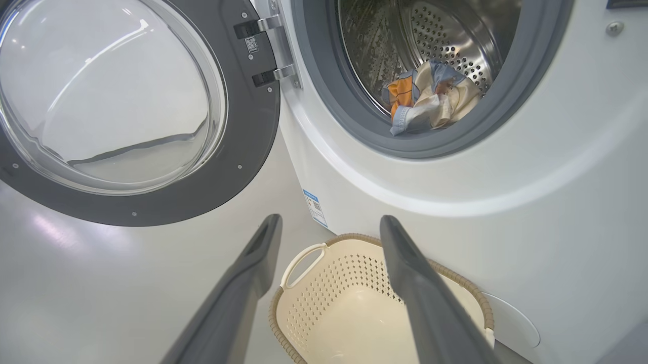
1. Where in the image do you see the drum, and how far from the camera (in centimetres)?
(455, 40), 54 cm
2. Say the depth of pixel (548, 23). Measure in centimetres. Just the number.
17
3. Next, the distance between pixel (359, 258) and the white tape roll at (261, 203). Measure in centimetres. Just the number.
Not visible
